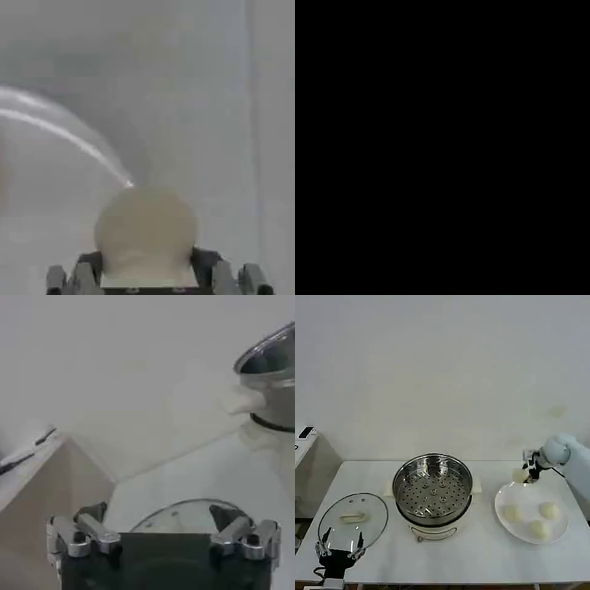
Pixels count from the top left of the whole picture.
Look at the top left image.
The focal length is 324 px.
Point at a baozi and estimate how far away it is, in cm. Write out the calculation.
Position in the image: (144, 228)
Endpoints: (94, 237), (196, 237)
Span in the image = 196 − 94 = 102 px
Actual span ≈ 6.0 cm
Depth = focal length × actual span / span in the image = 324 × 6.0 / 102 = 19.1 cm
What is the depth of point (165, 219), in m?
0.19
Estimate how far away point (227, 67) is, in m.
0.36
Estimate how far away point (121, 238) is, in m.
0.19
